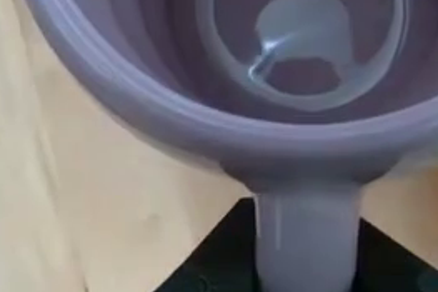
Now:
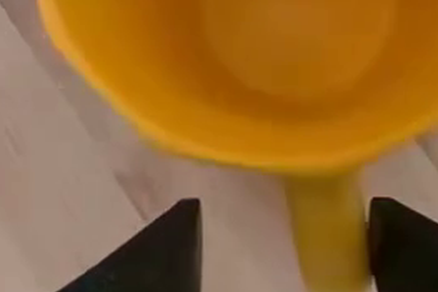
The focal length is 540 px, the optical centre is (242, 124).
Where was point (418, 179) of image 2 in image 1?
out of view
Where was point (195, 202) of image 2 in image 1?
on the gripper
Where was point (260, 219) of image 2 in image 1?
out of view
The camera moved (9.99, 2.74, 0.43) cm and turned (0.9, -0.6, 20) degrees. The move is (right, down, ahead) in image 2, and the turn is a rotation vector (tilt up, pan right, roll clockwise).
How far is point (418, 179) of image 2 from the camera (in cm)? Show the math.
Match in image 1: out of view, so can't triangulate
Depth by eye ≈ 17.8 cm
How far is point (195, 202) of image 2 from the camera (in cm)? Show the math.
Match in image 1: it moves with the camera, so can't triangulate
Depth by eye ≈ 10.2 cm
